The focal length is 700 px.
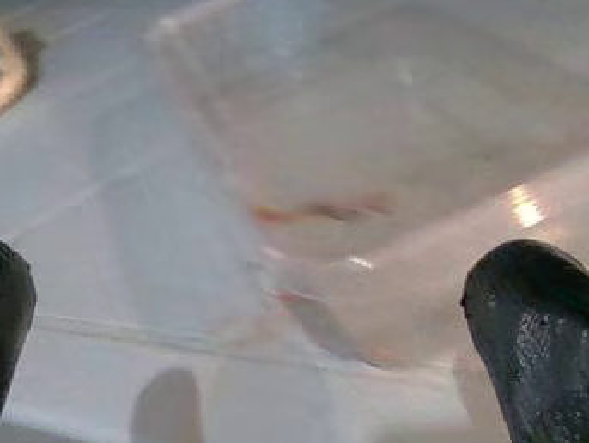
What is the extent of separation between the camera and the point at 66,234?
251 millimetres

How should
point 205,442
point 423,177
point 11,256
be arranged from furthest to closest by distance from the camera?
point 423,177 > point 205,442 > point 11,256

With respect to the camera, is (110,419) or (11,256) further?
(110,419)

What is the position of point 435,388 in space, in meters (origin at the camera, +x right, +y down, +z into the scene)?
(0.030, 0.036, 0.157)

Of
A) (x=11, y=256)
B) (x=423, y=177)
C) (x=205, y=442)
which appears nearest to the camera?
(x=11, y=256)

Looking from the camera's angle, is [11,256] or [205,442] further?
[205,442]

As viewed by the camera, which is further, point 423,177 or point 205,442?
point 423,177

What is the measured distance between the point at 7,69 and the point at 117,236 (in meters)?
0.189

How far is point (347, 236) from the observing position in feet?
0.686

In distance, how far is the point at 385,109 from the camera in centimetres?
26.4

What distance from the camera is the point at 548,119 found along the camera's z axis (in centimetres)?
23.5

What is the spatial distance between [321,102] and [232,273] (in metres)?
0.099

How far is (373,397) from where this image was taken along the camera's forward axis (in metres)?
0.159

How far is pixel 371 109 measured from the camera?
10.48 inches

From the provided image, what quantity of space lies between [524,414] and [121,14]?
427 millimetres

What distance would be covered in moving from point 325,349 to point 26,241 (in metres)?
0.138

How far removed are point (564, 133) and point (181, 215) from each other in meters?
0.123

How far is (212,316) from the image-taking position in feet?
0.637

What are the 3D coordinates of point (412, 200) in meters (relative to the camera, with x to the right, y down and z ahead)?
(0.035, -0.006, 0.217)

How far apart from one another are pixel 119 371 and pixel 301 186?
0.089m

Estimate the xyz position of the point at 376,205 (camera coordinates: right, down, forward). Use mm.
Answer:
(24, -5, 219)

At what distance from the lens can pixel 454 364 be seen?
160 millimetres

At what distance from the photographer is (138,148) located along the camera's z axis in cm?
29.0
